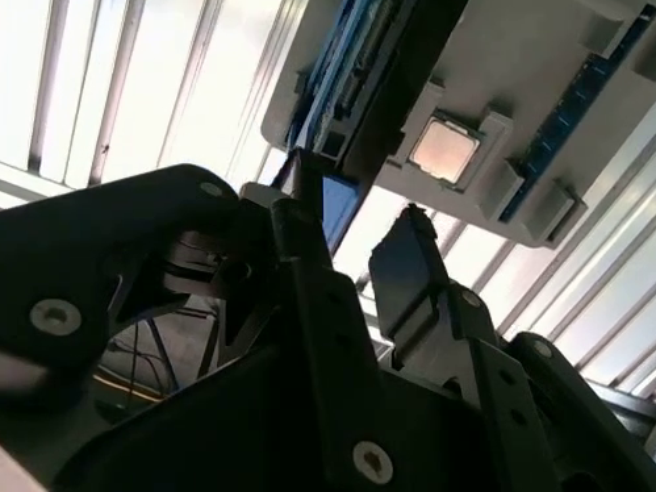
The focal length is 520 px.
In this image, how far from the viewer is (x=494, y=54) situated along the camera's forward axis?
291 millimetres

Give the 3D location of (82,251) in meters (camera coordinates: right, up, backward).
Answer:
(-0.037, -0.001, -0.078)

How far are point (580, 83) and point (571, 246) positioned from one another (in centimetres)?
12.6

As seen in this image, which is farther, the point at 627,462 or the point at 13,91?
the point at 13,91

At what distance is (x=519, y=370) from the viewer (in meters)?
0.10

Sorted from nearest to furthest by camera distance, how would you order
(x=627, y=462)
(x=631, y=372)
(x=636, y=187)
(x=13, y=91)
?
(x=627, y=462)
(x=13, y=91)
(x=636, y=187)
(x=631, y=372)

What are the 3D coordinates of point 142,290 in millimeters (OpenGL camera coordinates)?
(-35, -8, -98)

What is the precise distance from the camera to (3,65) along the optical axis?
12.06 inches

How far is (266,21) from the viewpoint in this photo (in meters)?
0.29

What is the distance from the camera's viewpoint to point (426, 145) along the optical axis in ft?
1.03

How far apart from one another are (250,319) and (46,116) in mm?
291

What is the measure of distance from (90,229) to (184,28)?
248 mm

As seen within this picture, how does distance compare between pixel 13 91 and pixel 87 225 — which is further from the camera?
pixel 13 91

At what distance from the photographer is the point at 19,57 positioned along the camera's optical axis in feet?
1.00

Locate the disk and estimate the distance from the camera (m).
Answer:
(391, 51), 0.151 m

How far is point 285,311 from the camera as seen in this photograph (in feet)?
0.29

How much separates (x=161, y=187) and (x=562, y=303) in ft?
1.20

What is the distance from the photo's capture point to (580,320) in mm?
406
